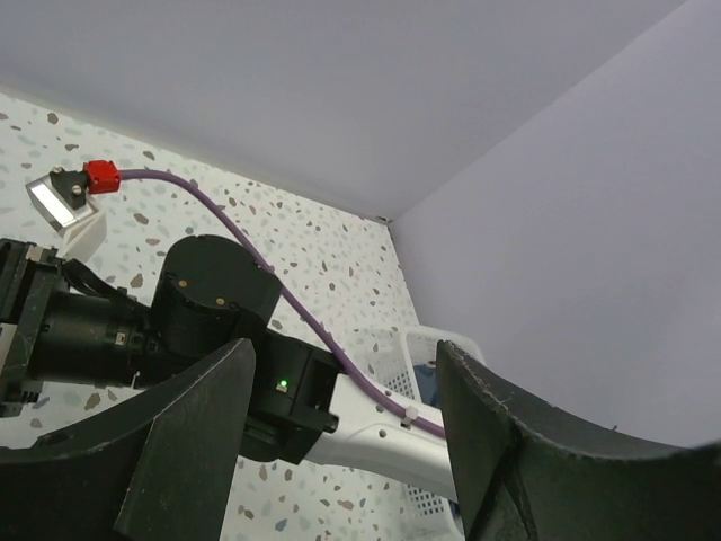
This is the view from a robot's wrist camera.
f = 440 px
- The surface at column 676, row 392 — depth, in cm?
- around 70.6cm
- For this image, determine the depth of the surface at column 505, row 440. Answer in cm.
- around 7.7cm
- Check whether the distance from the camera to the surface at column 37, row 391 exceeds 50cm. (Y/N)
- N
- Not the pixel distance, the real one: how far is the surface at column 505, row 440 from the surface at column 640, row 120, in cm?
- around 92.6cm
